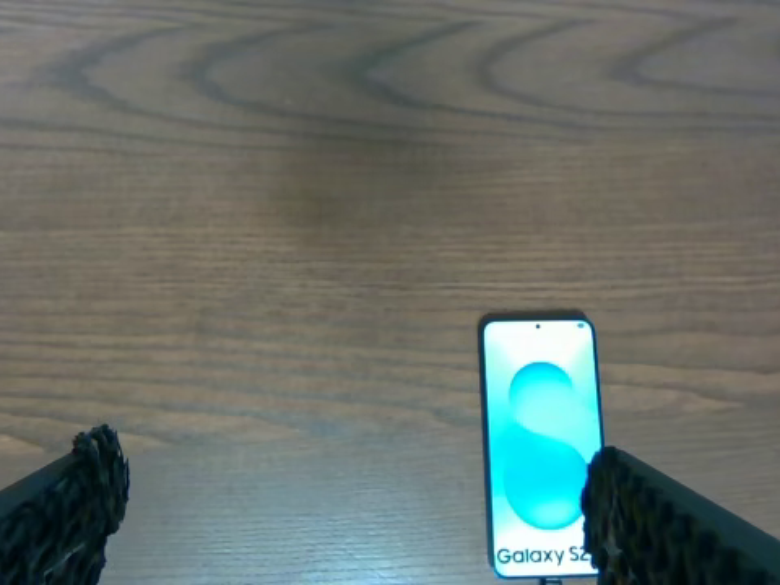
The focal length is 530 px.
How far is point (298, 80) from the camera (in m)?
0.371
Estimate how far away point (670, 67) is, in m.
0.388
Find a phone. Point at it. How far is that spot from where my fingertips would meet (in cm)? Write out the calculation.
Where the fingertips would meet: at (349, 479), depth ≈ 9.5 cm
Phone: at (540, 381), depth ≈ 33.4 cm
Ahead = object depth − fingertip depth = 33.4 − 9.5 = 23.9 cm
Right of the fingertips ≈ 11.8 cm
Down from the fingertips ≈ 2.2 cm
Distance = √(ahead² + right² + down²) = √(23.9² + 11.8² + 2.2²) = 26.7 cm
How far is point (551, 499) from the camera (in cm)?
32.2
